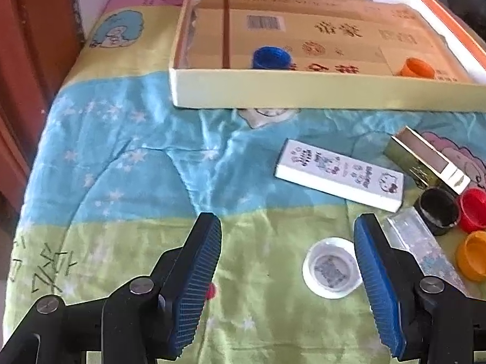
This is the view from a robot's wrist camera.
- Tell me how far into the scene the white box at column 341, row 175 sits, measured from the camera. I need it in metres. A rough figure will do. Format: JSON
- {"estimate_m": 0.19}
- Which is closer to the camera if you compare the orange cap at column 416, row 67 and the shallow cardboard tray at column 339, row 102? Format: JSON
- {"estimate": "shallow cardboard tray"}
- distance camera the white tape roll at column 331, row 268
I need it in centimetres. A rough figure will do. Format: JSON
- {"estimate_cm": 16}
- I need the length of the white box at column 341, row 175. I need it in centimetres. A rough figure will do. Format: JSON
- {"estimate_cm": 8}
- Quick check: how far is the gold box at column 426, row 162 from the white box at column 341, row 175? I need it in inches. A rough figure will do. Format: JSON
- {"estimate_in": 2}
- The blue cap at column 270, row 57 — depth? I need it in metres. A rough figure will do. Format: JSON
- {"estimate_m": 0.26}
